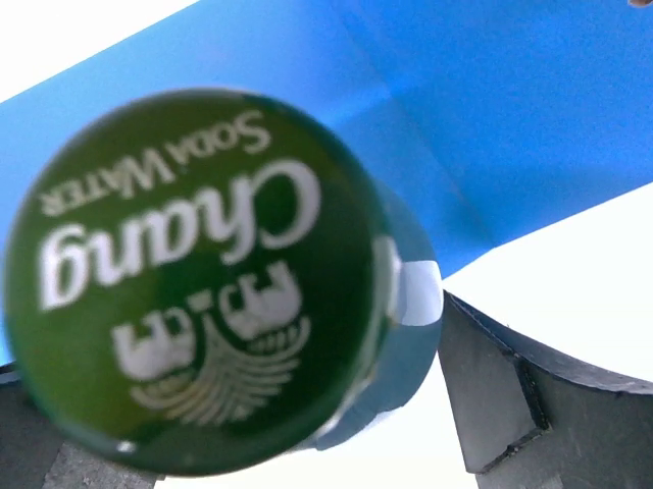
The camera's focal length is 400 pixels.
With respect to the fingers, the green bottle is located on the left.
The green bottle appears at a camera distance of 5.3 centimetres.
